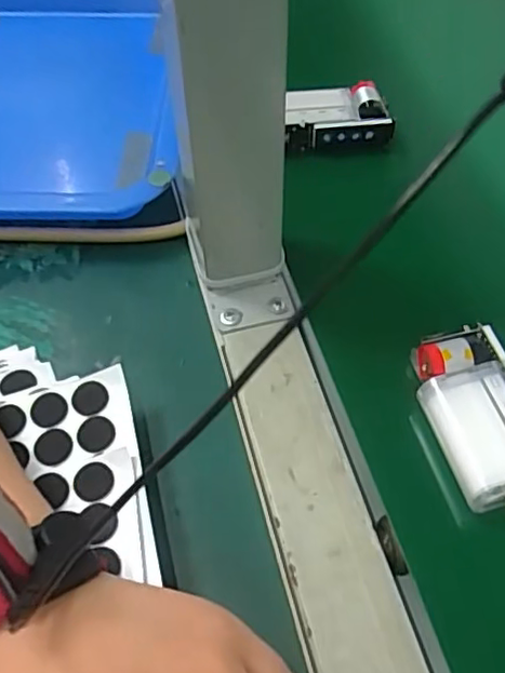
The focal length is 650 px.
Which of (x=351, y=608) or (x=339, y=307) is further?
(x=339, y=307)

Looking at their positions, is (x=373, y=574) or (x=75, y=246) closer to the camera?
(x=373, y=574)

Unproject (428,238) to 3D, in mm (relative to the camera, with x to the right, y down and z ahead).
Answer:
(199, -111, 711)

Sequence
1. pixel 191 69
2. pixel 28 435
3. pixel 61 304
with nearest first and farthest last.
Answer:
pixel 28 435 < pixel 61 304 < pixel 191 69

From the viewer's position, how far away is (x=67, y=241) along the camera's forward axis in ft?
1.18

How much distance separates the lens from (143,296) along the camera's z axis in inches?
13.49

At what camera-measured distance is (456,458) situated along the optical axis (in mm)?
270

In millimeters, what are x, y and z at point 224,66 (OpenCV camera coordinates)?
(-18, -173, 404)

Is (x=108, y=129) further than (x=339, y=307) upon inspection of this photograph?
No

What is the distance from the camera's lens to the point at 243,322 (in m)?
0.33

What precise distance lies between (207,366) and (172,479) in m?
0.06

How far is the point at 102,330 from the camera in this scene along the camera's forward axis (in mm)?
330

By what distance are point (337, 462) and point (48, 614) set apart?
5.25 inches

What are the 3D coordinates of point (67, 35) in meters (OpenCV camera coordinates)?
(-0.140, -0.229, 0.488)

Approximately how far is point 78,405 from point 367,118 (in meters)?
0.25

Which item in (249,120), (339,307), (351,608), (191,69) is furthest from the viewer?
(339,307)

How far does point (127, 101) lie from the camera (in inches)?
17.60

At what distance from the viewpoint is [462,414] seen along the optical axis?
0.28m

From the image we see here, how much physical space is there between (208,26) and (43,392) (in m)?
0.22

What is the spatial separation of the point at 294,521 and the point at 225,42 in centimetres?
27.3

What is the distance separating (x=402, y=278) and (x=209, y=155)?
1.063ft

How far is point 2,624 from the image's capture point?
18.8 centimetres

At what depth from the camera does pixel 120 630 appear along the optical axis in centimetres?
18.9
